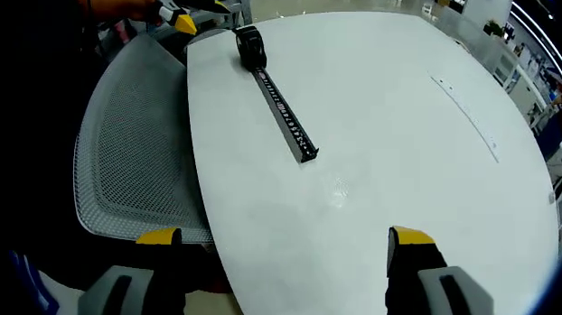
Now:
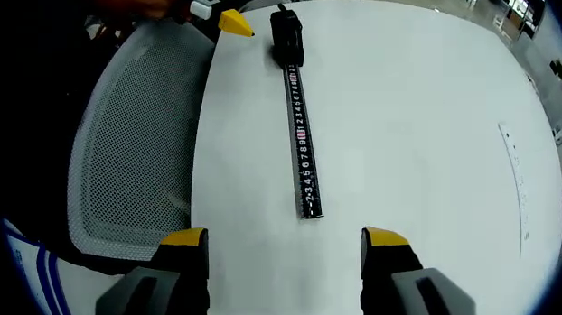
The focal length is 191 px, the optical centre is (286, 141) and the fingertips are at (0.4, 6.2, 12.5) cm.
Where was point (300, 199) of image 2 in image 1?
[296, 146]
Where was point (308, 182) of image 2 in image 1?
[297, 134]
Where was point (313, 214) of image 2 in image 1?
[310, 153]
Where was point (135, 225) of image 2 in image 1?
[147, 207]
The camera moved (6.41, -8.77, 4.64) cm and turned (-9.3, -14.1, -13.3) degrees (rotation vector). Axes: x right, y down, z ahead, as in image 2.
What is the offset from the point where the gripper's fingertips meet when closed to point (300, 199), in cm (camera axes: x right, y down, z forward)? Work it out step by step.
In image 1: (296, 146)
Lens distortion: small
With the camera's turn undone = (296, 146) rotated by (9.3, 14.1, 13.3) degrees = (347, 122)
Shift in y = 122 - 199 = -77 px
Pixels from centre = 122 - 141 = -19 px
Depth = (focal length · move down - pixels from centre · move ahead) / shift = (191 · (-8.77) - (-19) · 4.64) / (-77) = (-1675.07 - (-88.16)) / (-77) = -1586.91 / (-77) = 20.6 cm
Right of the camera ≈ 1.5 cm
Down from the camera ≈ 6.5 cm
From the fingertips = (right, down, depth) - fingertips = (1.5, 6.5, 20.6) - (0.4, 6.2, 12.5) = (1.1, 0.3, 8.1) cm
Would the fingertips close on that exact spot? no
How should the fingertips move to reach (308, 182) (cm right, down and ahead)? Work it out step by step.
In image 1: (297, 134)
Lens distortion: small
With the camera's turn undone = (297, 134) rotated by (9.3, 14.1, 13.3) degrees = (351, 110)
Shift in y = 110 - 182 = -72 px
Pixels from centre = 110 - 141 = -31 px
Depth = (focal length · move down - pixels from centre · move ahead) / shift = (191 · (-8.77) - (-31) · 4.64) / (-72) = (-1675.07 - (-143.84)) / (-72) = -1531.23 / (-72) = 21.3 cm
Right of the camera ≈ 2.5 cm
Down from the camera ≈ 4.8 cm
From the fingertips = (right, down, depth) - fingertips = (2.5, 4.8, 21.3) - (0.4, 6.2, 12.5) = (2.1, -1.4, 8.8) cm
Would the fingertips close on that exact spot? no
